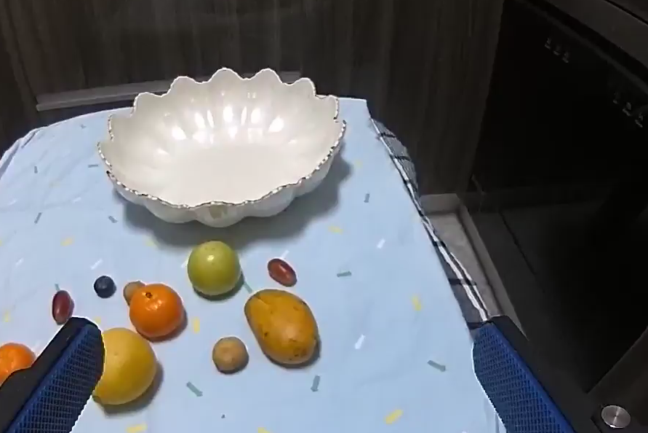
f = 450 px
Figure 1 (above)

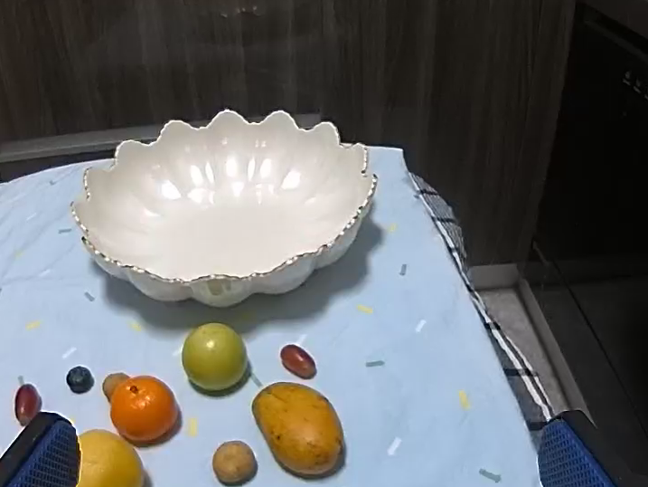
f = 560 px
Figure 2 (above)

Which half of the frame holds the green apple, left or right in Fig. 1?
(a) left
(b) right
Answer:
(a)
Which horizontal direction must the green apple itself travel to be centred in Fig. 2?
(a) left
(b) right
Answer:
(b)
